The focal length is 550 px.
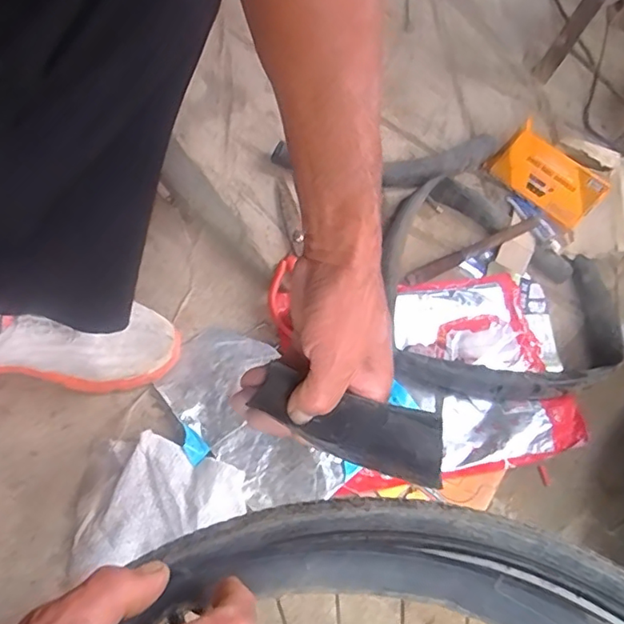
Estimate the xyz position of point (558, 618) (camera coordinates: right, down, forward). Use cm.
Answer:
(13.6, 16.9, 30.2)

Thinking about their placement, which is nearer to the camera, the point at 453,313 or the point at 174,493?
the point at 174,493

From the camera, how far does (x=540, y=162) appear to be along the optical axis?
0.73 m

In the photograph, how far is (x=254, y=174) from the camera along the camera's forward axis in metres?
0.67

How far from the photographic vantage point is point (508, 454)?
1.922ft

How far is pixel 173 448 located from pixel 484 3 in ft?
2.93

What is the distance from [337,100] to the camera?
31.6 cm

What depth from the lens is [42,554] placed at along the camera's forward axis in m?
0.47

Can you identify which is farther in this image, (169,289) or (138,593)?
(169,289)

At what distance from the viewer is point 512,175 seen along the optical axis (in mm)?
749

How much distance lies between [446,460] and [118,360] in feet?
1.16

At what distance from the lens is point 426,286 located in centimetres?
66.8

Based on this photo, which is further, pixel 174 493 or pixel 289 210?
pixel 289 210

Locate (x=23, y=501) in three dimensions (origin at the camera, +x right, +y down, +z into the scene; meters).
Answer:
(-0.258, 0.169, 0.489)

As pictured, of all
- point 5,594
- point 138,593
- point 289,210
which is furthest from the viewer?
point 289,210

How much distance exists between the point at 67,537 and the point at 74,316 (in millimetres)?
196

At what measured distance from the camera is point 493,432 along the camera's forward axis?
0.60 metres

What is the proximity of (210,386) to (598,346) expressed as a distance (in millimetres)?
477

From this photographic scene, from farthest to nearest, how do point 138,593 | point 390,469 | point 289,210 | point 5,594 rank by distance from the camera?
point 289,210 → point 5,594 → point 390,469 → point 138,593

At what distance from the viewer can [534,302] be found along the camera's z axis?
27.16 inches

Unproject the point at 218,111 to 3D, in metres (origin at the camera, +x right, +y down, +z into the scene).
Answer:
(-0.116, -0.248, 0.678)

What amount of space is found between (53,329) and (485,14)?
0.86 metres

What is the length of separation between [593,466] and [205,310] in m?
0.48
